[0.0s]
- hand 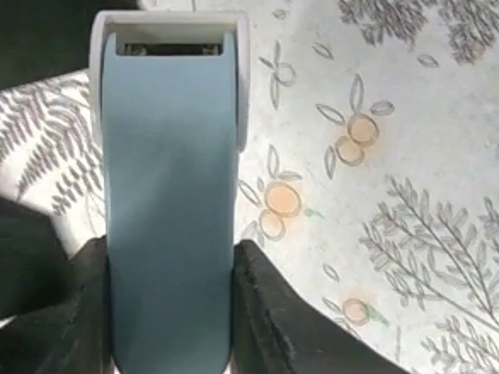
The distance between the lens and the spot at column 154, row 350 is 133 mm.
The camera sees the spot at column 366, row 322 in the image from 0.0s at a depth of 241 mm.
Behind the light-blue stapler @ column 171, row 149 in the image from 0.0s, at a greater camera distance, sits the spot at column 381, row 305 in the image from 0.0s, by 119 mm.
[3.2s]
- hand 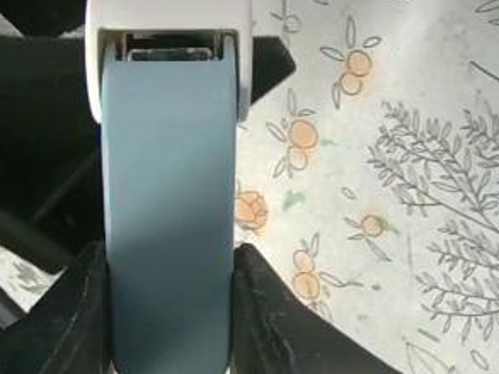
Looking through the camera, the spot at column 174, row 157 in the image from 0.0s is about 120 mm away.
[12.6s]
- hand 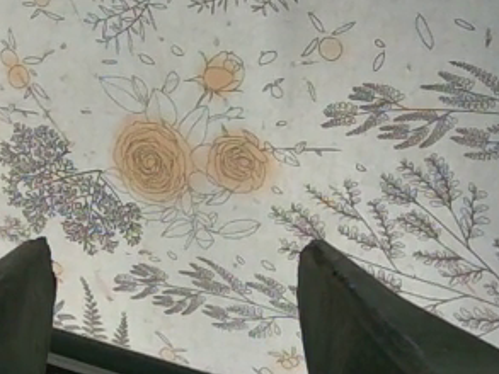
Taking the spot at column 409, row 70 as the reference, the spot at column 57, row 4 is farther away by 42 mm.
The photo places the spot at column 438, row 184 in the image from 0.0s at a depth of 224 mm.
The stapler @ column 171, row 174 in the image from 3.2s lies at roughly 120 mm from the camera.
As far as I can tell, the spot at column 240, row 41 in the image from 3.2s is 115 mm from the camera.
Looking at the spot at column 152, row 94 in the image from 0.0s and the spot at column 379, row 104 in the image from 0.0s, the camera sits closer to the spot at column 152, row 94 in the image from 0.0s.
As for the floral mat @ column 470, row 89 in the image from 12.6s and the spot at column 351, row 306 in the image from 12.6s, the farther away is the floral mat @ column 470, row 89 in the image from 12.6s.
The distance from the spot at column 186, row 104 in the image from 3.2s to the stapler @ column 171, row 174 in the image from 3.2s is 12 mm.
